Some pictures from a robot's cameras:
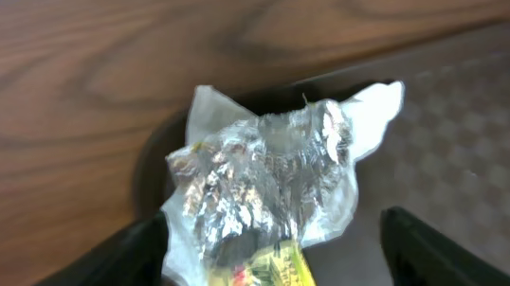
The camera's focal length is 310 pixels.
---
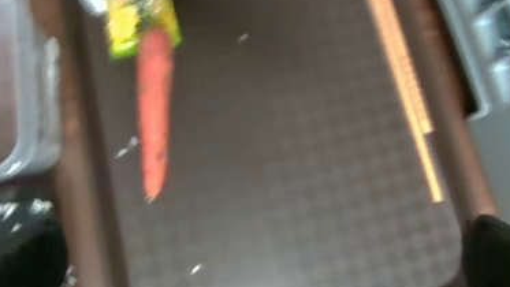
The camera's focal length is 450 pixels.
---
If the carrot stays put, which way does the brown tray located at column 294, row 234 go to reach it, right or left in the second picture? left
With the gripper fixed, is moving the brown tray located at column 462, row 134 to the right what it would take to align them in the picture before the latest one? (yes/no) no
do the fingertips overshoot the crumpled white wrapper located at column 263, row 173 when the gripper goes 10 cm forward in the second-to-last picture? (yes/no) yes
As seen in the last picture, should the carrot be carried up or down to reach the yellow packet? up
